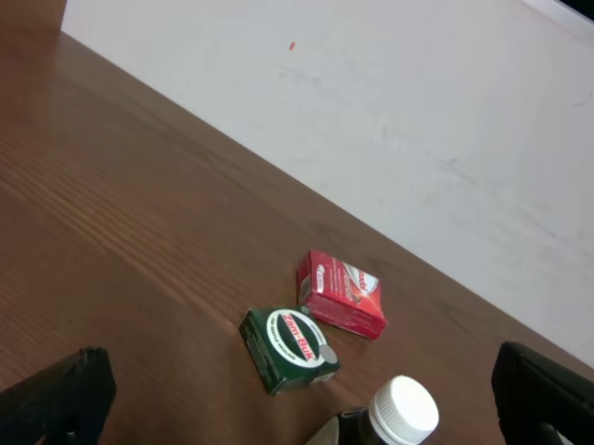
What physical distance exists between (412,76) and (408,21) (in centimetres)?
6.7

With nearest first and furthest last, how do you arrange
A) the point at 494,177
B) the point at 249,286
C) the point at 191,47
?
1. the point at 249,286
2. the point at 494,177
3. the point at 191,47

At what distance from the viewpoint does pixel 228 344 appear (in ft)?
1.038

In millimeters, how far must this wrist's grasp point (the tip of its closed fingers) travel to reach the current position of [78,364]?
46

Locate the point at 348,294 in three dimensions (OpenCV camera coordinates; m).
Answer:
(0.049, 0.069, 0.385)

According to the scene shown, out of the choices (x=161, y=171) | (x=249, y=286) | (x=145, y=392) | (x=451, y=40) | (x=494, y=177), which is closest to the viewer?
(x=145, y=392)

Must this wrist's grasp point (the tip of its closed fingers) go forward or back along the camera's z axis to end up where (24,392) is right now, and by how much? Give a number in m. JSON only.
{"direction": "back", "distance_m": 0.027}

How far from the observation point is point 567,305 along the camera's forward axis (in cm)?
60.5

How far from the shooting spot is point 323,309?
1.243 ft

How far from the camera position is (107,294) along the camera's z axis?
0.973ft

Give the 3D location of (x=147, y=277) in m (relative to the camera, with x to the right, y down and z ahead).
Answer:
(-0.123, 0.045, 0.329)

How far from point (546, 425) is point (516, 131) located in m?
0.539

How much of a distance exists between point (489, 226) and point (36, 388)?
0.615 m

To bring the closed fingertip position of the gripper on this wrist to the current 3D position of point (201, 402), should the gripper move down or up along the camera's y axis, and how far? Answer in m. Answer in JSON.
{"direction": "down", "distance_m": 0.086}

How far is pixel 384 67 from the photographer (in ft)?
1.785

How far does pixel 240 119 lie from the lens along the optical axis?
2.055ft

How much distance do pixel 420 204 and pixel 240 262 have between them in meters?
0.321

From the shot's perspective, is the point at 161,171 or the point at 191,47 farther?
the point at 191,47

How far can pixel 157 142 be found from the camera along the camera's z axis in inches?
20.31

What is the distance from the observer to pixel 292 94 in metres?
0.591

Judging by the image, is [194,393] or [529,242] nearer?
[194,393]

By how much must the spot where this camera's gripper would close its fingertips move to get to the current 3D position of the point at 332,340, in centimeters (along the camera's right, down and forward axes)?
(3.4, 7.7, 28.3)

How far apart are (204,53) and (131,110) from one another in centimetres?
14.3

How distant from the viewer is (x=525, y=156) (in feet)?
1.773

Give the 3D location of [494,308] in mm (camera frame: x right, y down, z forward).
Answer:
(309, 135, 627)

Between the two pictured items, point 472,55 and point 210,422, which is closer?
point 210,422

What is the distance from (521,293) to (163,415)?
56.6 cm
